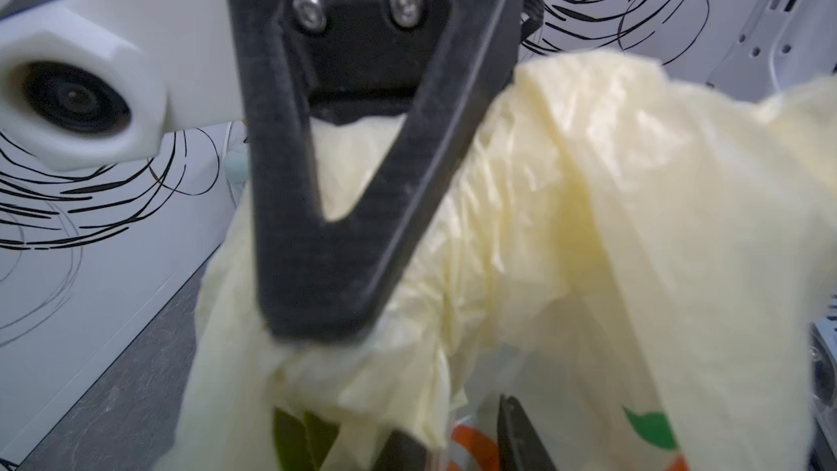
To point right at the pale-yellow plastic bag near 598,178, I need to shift two centimetres to the right and seven centimetres up.
